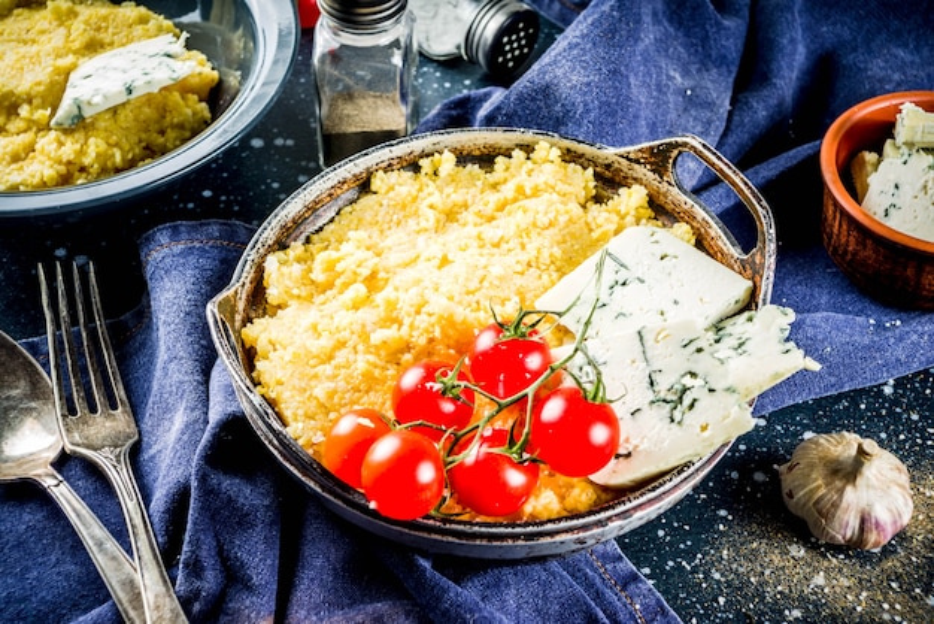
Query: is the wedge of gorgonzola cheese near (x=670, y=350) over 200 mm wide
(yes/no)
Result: No.
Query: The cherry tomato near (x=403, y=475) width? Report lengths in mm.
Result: Around 31 mm.
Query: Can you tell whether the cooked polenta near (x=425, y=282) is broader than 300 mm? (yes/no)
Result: No.
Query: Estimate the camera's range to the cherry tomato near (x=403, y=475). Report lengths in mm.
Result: Around 502 mm.
